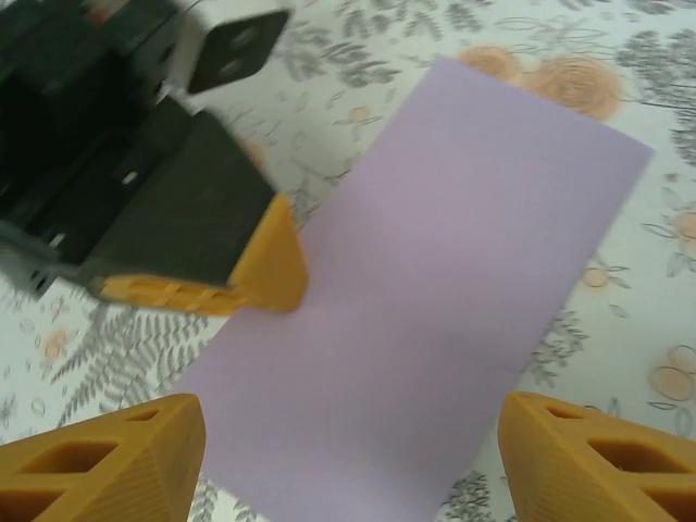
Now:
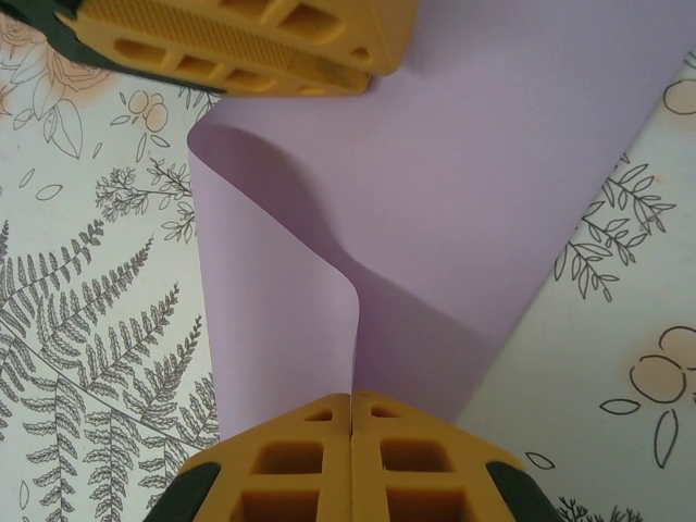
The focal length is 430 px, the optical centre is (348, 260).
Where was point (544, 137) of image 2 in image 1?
[519, 288]
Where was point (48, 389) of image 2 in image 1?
hidden
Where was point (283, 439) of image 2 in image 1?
on the gripper
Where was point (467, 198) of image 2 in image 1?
[473, 317]
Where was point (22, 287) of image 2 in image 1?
[147, 339]
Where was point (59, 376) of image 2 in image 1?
hidden
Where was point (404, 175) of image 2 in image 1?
[435, 299]
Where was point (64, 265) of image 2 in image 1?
[185, 327]
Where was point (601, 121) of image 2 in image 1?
[550, 283]
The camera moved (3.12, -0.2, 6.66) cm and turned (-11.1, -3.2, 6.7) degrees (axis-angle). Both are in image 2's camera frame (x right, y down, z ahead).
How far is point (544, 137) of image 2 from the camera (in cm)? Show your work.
Match in image 1: (519, 288)
Lens distortion: small
Corrected for the turn = (519, 288) rotated by (11.1, 3.2, -6.7) degrees = (547, 182)
Disparity in y = 182 − 137 = 45 px
Pixels from centre = 182 − 260 = -78 px
Depth = (focal length × move down − pixels from centre × move ahead) / disparity = (430 × (-0.2) − (-78) × 6.66) / 45 = (-86 − (-519.48)) / 45 = 433.48 / 45 = 9.6 cm
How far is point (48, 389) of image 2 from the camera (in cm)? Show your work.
Match in image 1: hidden, so can't triangulate
Depth by eye ≈ 13.7 cm
